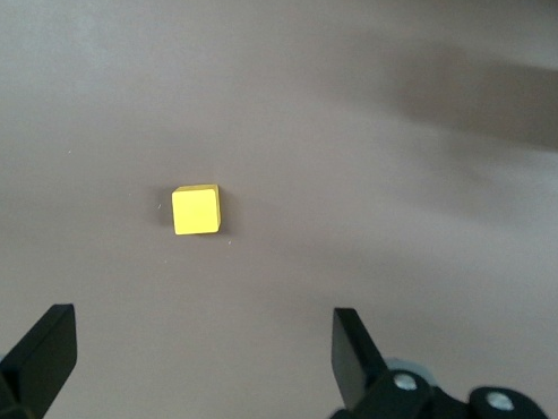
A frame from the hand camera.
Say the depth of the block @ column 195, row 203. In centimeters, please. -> 49.4
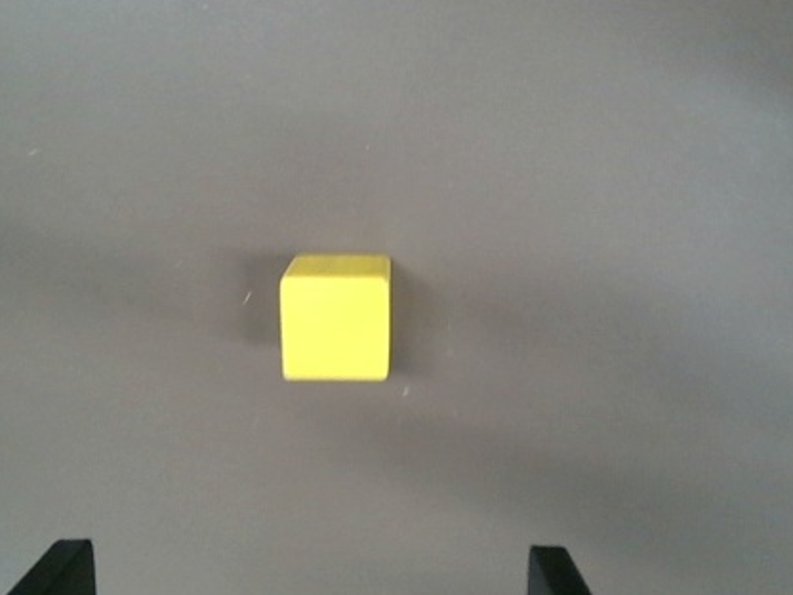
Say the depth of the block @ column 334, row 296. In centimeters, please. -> 33.2
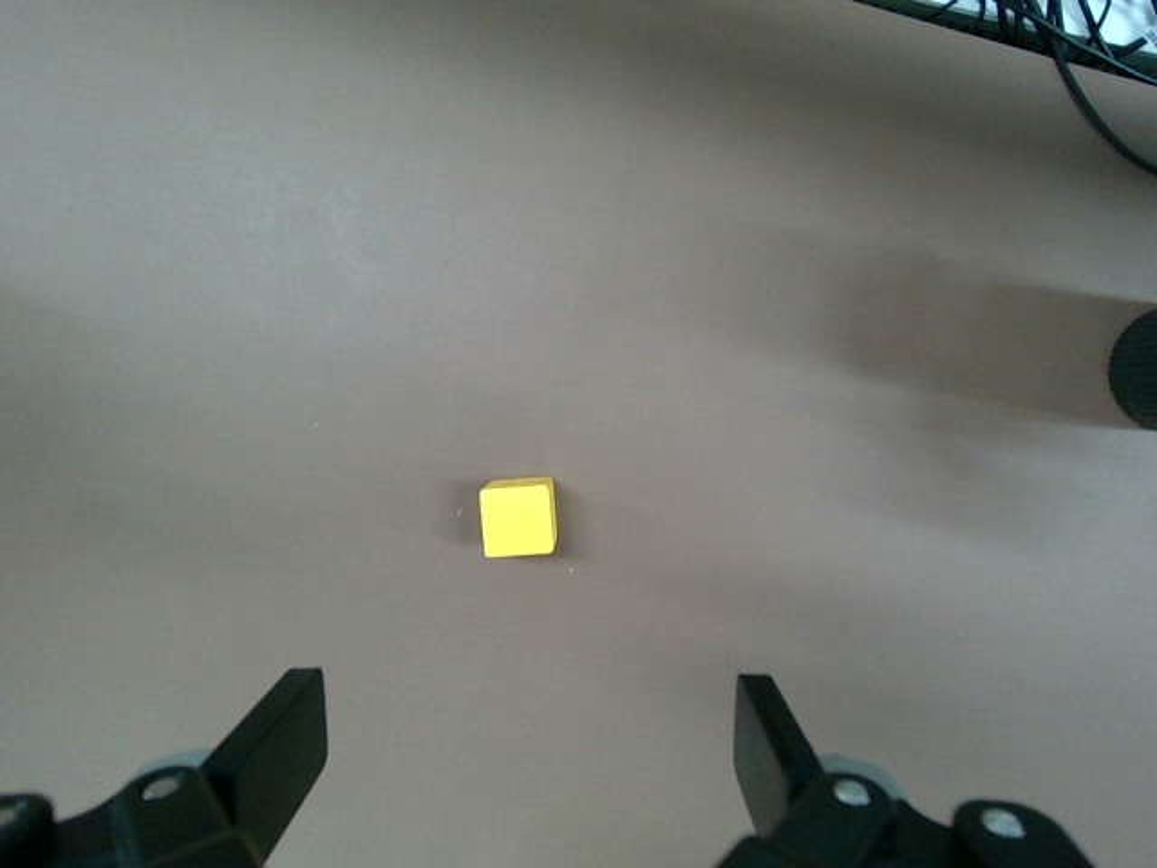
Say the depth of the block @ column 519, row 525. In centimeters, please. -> 49.4
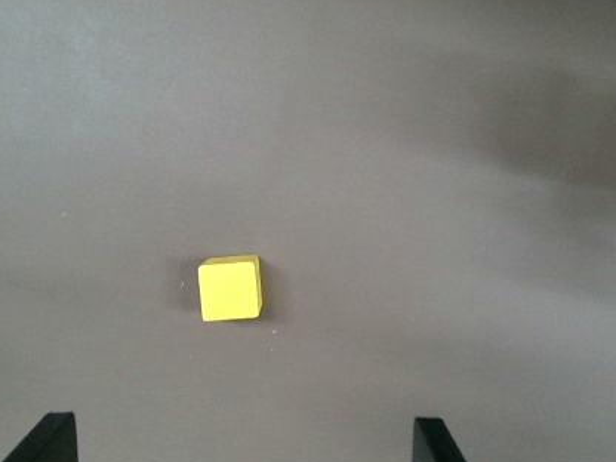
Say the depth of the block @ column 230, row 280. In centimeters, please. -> 49.3
